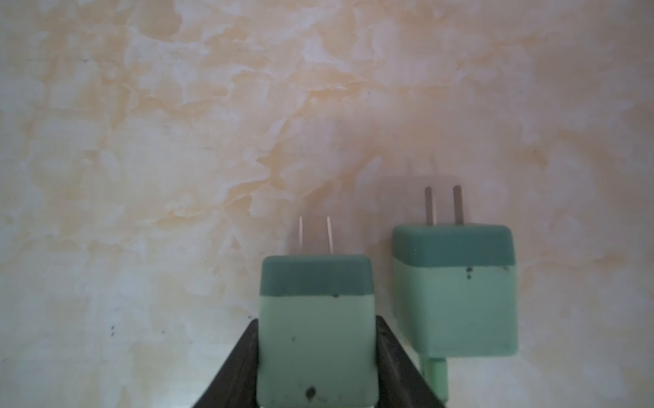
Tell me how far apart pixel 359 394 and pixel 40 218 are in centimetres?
16.8

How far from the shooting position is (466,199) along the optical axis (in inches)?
4.75

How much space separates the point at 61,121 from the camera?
0.116m

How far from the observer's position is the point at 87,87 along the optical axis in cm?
11.8

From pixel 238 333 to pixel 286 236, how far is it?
49 millimetres

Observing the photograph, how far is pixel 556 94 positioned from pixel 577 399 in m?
0.137

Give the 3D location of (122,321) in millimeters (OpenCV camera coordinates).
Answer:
(-100, 54, 112)

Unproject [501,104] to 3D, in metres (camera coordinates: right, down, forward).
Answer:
(0.090, -0.048, 0.124)

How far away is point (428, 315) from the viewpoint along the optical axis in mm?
92

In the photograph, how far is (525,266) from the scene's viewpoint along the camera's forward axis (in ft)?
0.393

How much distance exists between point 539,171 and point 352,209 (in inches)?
3.75

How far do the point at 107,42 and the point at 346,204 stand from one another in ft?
0.496

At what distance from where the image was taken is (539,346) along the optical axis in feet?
0.388

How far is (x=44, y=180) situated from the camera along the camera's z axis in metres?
0.114

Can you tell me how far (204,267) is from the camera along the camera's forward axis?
0.377 feet

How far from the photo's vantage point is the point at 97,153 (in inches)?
4.57

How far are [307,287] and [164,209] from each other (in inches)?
3.40

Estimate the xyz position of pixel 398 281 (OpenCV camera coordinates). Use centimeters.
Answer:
(3.2, 3.2, 10.8)
